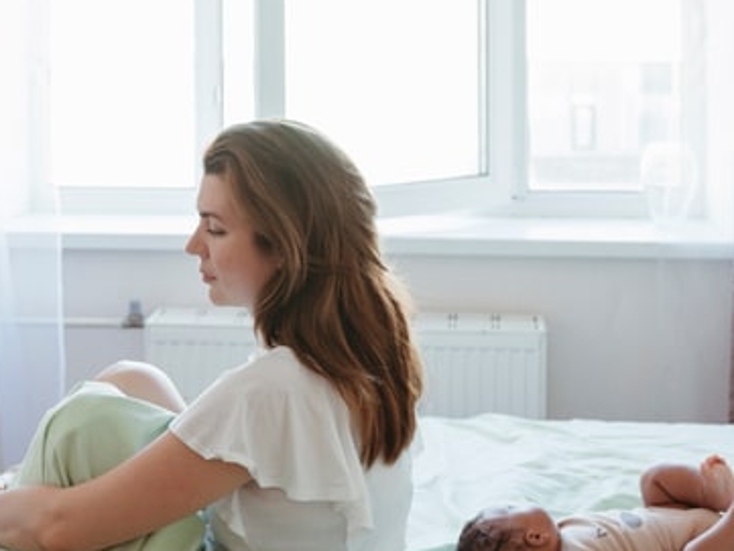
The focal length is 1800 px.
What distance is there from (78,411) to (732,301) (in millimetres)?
2069

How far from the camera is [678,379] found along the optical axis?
12.3 feet

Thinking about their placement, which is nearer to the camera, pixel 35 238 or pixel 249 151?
pixel 249 151

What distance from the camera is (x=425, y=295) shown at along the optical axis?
3.85 m

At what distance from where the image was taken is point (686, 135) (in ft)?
12.1

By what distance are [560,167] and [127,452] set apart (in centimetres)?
228

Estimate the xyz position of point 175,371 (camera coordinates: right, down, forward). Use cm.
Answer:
(-40, 20, 376)

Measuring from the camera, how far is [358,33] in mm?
3820

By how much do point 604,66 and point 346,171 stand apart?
2.08m

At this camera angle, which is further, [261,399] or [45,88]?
[45,88]

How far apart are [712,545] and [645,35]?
1.80 meters

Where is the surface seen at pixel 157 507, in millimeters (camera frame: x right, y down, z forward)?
(-212, 234, 1823)

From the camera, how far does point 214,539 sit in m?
1.97

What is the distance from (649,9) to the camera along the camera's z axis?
3910 millimetres

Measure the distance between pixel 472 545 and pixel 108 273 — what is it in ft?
5.56

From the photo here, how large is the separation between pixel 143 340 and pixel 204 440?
2080 millimetres

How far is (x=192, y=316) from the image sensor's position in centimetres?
377

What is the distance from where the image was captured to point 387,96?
151 inches

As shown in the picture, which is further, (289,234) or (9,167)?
(9,167)

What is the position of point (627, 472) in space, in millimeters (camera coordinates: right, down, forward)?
(402, 305, 2807)

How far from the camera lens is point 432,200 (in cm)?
385
